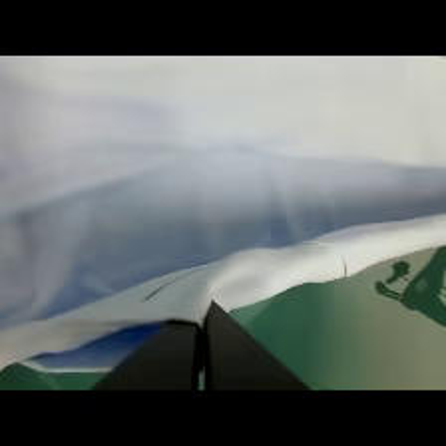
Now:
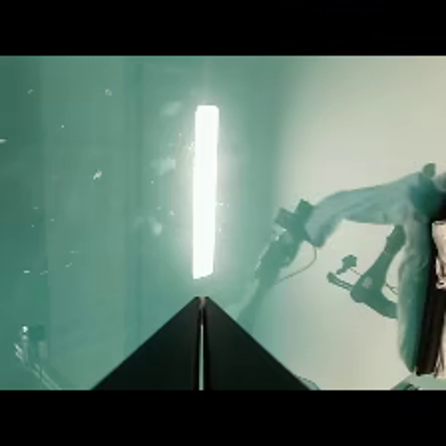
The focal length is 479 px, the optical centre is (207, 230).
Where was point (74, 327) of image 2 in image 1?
out of view
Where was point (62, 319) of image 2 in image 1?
out of view
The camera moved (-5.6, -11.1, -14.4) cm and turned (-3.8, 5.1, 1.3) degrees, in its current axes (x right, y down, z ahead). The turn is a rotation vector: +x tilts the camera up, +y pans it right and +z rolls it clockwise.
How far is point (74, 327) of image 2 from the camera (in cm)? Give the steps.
Same point in image 1: out of view, so can't triangulate
Depth by eye ≈ 38.5 cm
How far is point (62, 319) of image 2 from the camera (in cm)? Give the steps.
Same point in image 1: out of view, so can't triangulate
Depth by eye ≈ 37.6 cm
